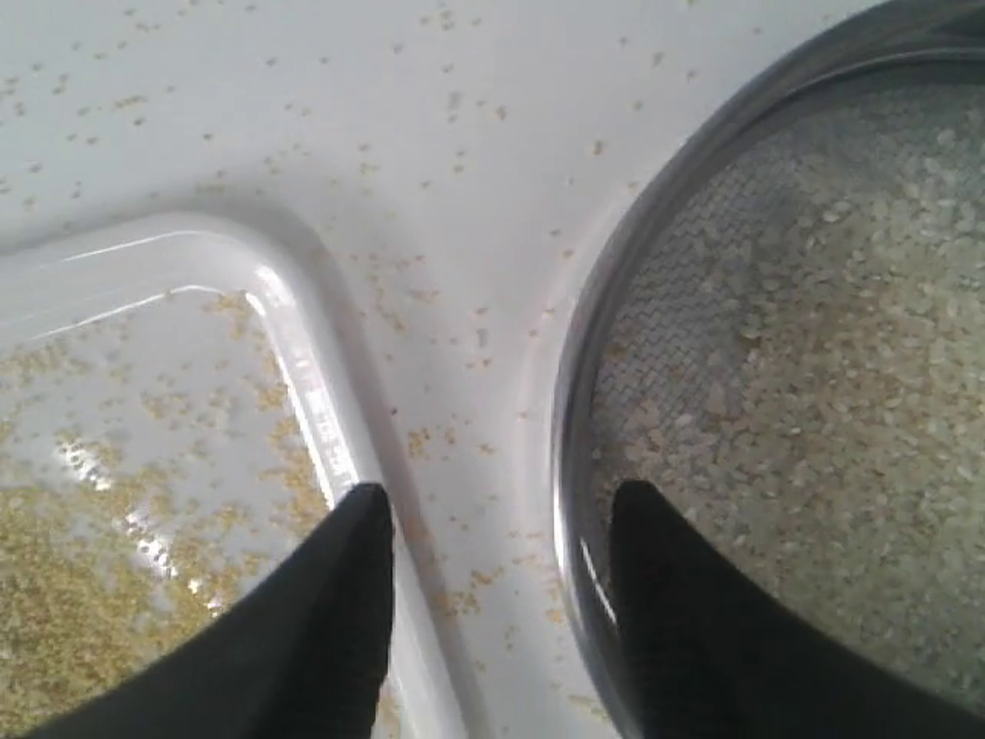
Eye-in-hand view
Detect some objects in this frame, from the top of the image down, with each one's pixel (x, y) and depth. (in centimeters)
1. round metal sieve: [784, 334], 19.5 cm
2. white plastic tray: [183, 370], 19.4 cm

